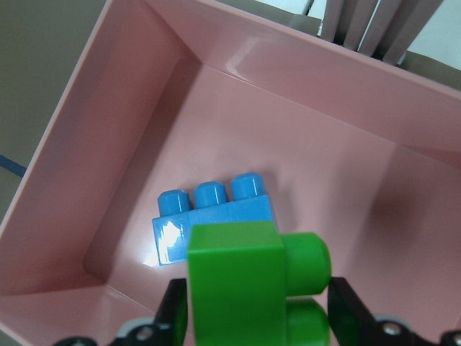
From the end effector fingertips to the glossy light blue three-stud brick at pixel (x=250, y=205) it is 3.8 in.
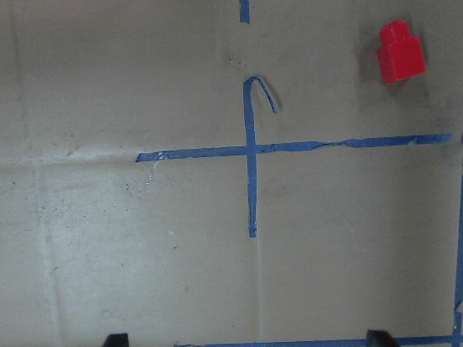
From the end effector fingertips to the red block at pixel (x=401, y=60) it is 13.6 in.
